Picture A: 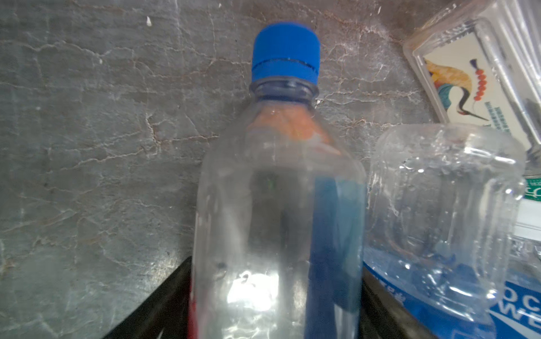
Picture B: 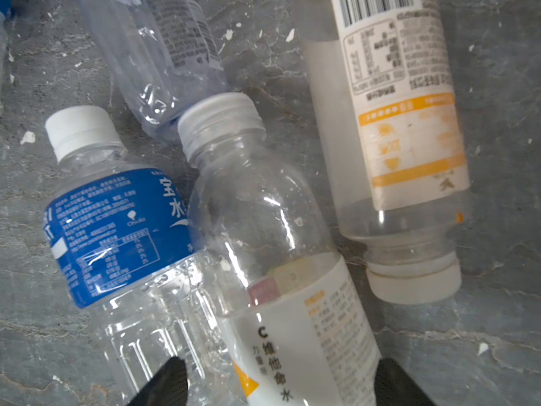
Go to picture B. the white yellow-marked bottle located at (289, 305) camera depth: 108mm.
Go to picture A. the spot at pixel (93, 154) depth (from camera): 101mm.
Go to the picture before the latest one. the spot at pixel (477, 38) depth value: 96mm.
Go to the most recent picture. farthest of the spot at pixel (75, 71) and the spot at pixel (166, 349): The spot at pixel (75, 71).
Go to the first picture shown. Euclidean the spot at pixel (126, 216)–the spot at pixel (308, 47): 122mm.
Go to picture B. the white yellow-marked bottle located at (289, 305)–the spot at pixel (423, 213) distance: 60mm.
